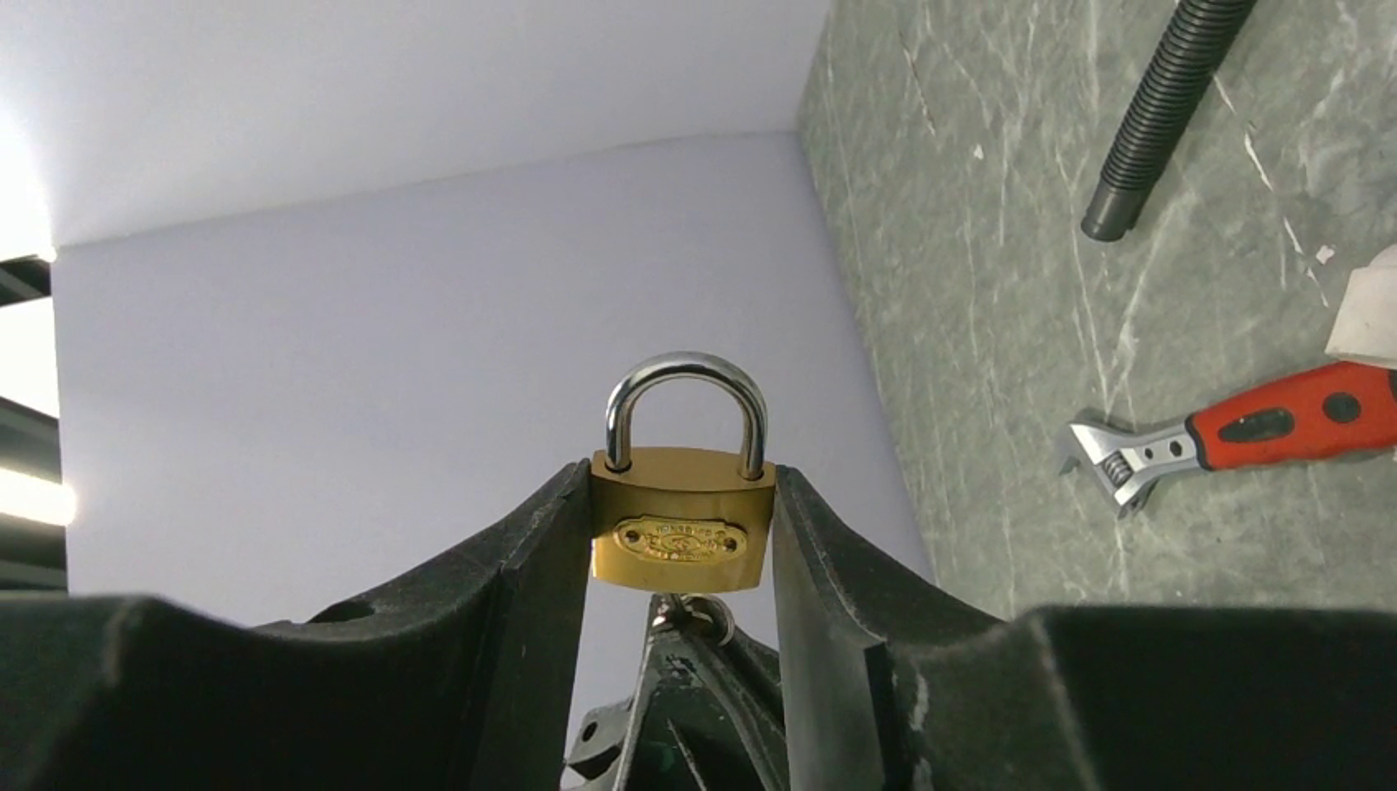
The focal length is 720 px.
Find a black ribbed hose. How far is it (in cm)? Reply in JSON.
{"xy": [1117, 201], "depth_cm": 36.7}
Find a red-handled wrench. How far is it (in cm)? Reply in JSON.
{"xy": [1317, 416], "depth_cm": 28.8}
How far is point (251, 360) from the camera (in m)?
0.779
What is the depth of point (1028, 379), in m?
0.508
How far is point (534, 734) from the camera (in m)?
0.089
